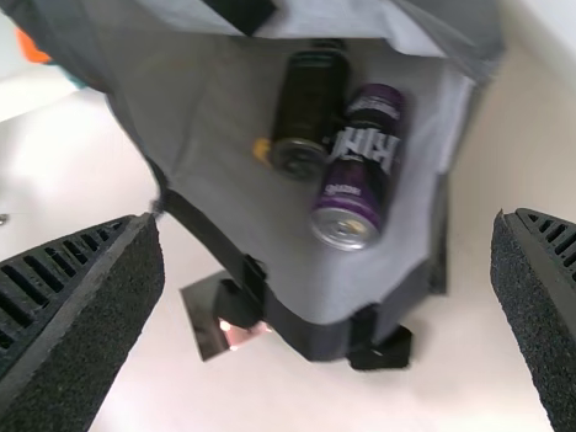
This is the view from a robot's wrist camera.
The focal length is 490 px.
How wide is the can at (348,213) where the fingers would close on it in cm?
5 cm
